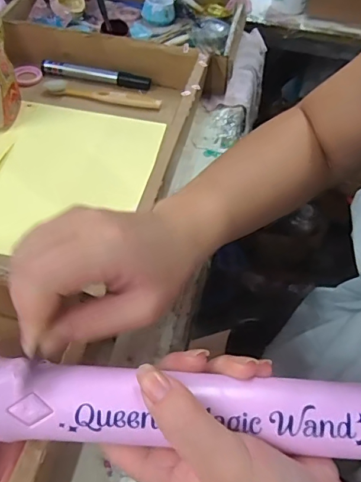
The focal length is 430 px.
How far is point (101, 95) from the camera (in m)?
0.501
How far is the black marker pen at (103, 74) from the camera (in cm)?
52.5
